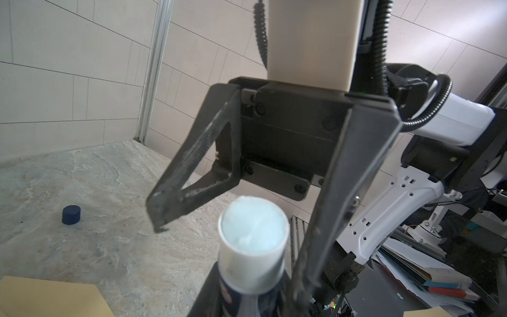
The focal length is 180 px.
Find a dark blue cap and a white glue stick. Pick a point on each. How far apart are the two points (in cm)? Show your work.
Dark blue cap: pixel (71, 214), depth: about 33.6 cm
White glue stick: pixel (253, 247), depth: about 5.3 cm
Gap across the image: about 33.8 cm
Depth gap = 33.6 - 5.3 = 28.3 cm
Distance = sqrt(gap across the image^2 + depth gap^2) = sqrt(33.8^2 + 28.3^2) = 44.1 cm
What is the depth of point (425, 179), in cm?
30.9
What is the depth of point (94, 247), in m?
0.326
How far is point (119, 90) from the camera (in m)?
0.611
